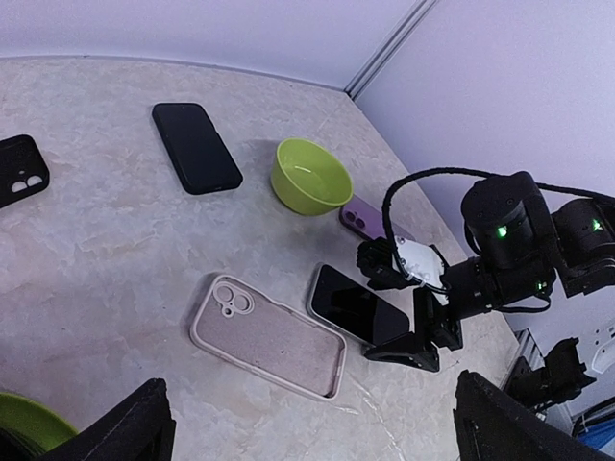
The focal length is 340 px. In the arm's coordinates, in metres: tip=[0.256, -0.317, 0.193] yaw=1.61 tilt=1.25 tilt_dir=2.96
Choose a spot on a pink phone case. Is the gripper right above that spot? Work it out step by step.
Pink phone case: at (274, 336)
Going straight down, the gripper lands at: (181, 439)
Offset right in the image ≈ 0.075 m
Offset up in the image ≈ 0.108 m
Image right, in the arm's axes = (cos(yaw), sin(yaw)) = (cos(1.61), sin(1.61)) = (-0.039, 0.999)
Image up, in the arm's axes = (-sin(yaw), cos(yaw)) = (-0.999, -0.039)
Move = offset right × image right + offset up × image up = 0.075 × (-0.039, 0.999) + 0.108 × (-0.999, -0.039) = (-0.111, 0.071) m
Goal = tip + move = (0.256, -0.317) + (-0.111, 0.071) = (0.145, -0.246) m
Distance to move = √((-0.111)² + 0.071²) = 0.132 m
Lined up (within 0.02 m)? 0.132 ≥ 0.02, so no
